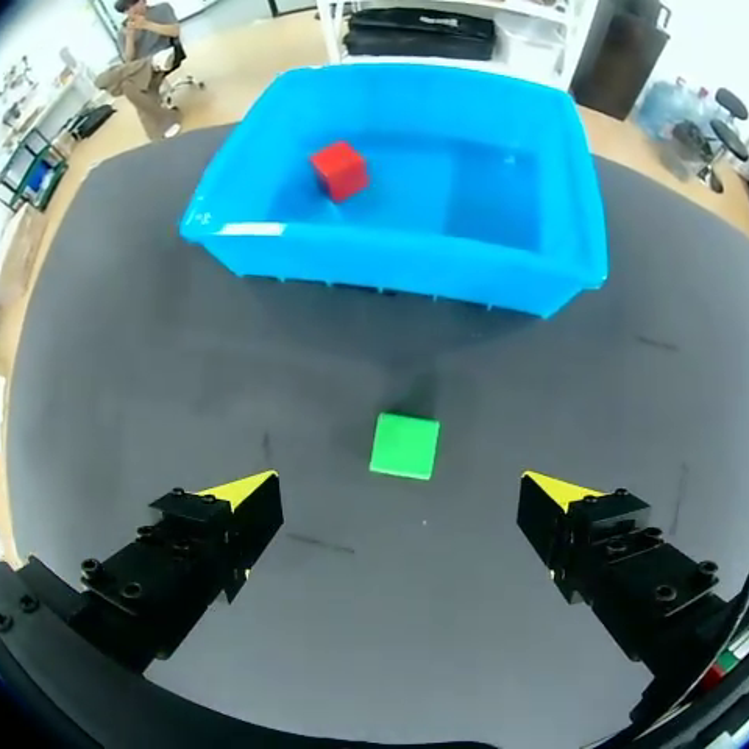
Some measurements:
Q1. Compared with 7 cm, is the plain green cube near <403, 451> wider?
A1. No.

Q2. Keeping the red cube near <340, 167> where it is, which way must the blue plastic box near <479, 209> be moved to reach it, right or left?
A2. left

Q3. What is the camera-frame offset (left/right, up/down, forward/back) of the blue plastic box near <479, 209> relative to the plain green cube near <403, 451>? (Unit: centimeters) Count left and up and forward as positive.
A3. (-5.3, 15.3, 5.5)

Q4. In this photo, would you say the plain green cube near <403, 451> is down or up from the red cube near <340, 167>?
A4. down

